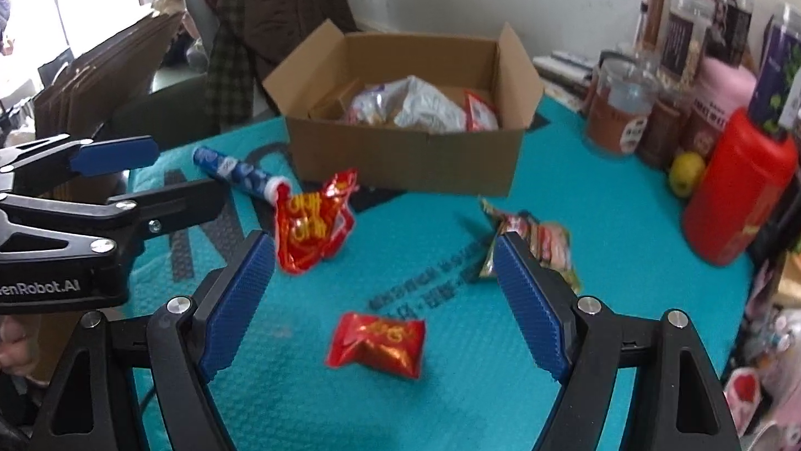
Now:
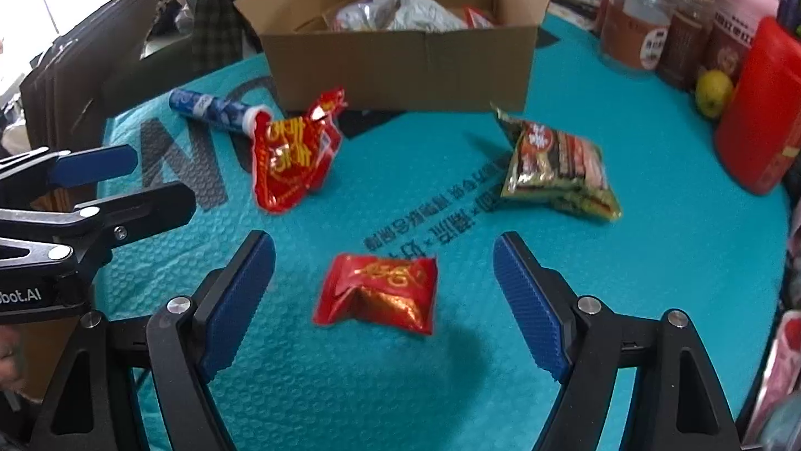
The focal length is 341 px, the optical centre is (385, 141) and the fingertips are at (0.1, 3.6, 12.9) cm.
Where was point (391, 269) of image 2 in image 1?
[389, 328]
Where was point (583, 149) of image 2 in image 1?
[552, 237]
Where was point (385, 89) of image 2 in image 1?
[390, 172]
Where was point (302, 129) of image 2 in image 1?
[319, 204]
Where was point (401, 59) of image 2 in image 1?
[406, 151]
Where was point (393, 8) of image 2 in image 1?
[402, 95]
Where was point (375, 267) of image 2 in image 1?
[377, 325]
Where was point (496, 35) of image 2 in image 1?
[489, 136]
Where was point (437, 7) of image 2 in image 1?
[441, 97]
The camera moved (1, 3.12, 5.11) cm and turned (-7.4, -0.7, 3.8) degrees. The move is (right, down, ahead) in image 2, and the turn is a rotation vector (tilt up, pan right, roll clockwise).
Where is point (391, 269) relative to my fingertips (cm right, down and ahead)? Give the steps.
Same point in image 1: (389, 328)
Lens distortion: too large to triangulate
Depth ≈ 17.4 cm
Right of the camera ≈ 0.3 cm
Down from the camera ≈ 6.9 cm
From the fingertips = (right, down, depth) - fingertips = (0.3, 6.9, 17.4) - (0.1, 3.6, 12.9) = (0.2, 3.3, 4.5) cm
Between the fingers? no
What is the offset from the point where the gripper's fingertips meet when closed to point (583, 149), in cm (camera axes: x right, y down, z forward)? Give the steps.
Same point in image 1: (552, 237)
Lens distortion: too large to triangulate
Depth ≈ 19.7 cm
Right of the camera ≈ 13.0 cm
Down from the camera ≈ 0.5 cm
From the fingertips = (right, down, depth) - fingertips = (13.0, 0.5, 19.7) - (0.1, 3.6, 12.9) = (12.9, -3.1, 6.8) cm
Between the fingers? no
